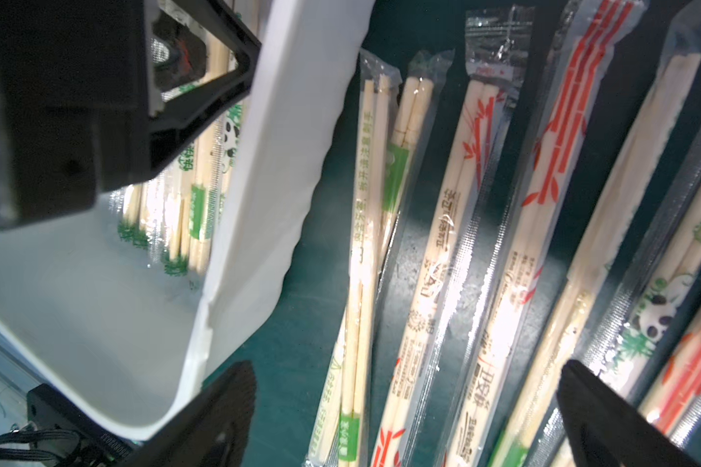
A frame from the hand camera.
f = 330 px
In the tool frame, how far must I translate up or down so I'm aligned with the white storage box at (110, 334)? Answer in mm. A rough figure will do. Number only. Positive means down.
+37
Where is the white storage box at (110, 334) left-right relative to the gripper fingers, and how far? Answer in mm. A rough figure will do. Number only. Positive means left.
+141
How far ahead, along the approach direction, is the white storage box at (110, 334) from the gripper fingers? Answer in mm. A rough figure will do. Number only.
52
